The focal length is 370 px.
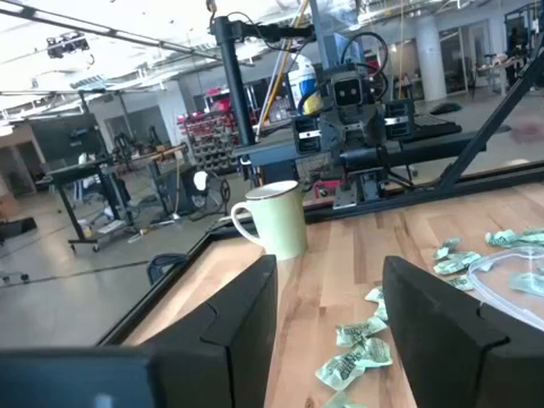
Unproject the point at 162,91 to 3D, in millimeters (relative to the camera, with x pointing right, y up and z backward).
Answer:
(-1124, 1166, -3886)

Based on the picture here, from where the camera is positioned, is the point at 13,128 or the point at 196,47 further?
the point at 13,128

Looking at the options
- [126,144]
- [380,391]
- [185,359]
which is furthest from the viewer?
[126,144]

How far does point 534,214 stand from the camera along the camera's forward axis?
404 millimetres

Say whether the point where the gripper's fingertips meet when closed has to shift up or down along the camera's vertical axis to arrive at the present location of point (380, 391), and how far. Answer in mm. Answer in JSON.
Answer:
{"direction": "down", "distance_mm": 117}

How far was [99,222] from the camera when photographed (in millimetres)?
3859

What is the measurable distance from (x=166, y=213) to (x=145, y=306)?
3132 mm

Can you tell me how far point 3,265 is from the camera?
3524 mm

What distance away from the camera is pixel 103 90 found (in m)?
3.874

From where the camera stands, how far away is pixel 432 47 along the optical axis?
9.427 ft

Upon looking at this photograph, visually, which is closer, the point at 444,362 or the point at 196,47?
the point at 444,362

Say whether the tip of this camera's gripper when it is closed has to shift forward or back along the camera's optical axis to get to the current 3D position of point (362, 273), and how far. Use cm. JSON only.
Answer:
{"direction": "forward", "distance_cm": 29.5}

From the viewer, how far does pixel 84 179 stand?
364.3 cm

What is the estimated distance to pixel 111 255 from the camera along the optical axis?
3.046 metres

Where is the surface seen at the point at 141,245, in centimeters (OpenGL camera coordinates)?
(-106.1, -33.8, -306.6)

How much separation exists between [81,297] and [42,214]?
95.50 inches

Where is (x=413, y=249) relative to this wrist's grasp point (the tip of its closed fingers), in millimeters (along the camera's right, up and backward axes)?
(146, -33, -306)

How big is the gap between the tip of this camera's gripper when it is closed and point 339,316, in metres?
0.262

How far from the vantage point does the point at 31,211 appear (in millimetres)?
4522

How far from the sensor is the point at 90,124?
11.894ft

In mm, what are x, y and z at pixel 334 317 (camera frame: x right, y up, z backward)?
(61, -110, -350)

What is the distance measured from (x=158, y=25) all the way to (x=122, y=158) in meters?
1.375

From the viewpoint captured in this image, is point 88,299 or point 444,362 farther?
point 88,299

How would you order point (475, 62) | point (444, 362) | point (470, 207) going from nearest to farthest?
point (444, 362)
point (470, 207)
point (475, 62)

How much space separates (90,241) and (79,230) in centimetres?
25.9

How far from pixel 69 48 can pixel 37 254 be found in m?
2.042

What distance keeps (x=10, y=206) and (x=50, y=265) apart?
1.424 meters
